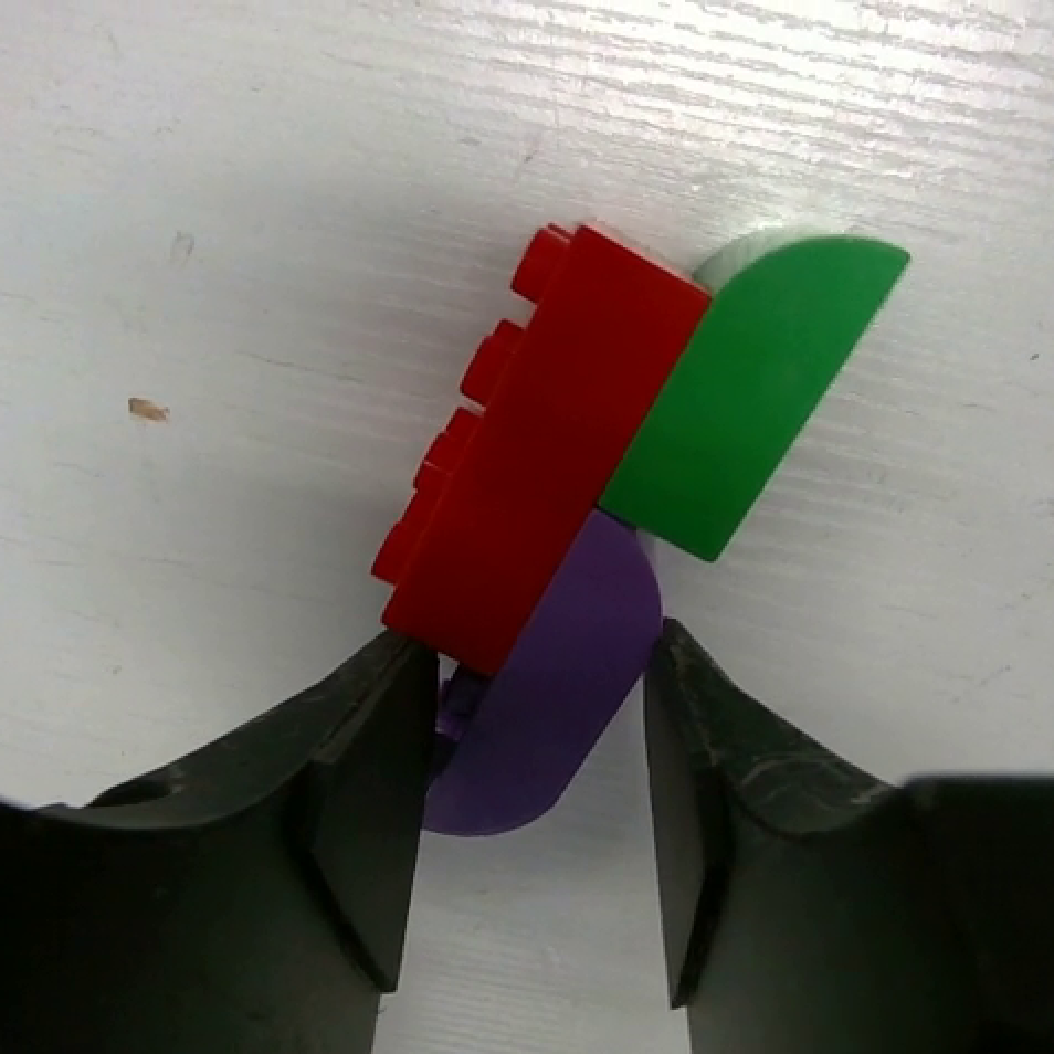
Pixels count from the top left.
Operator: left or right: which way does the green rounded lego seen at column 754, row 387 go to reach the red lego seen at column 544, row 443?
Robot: left
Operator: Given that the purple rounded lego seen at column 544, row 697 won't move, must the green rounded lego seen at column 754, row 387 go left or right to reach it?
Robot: left
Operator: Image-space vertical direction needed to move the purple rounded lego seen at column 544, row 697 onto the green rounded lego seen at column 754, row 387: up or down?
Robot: up
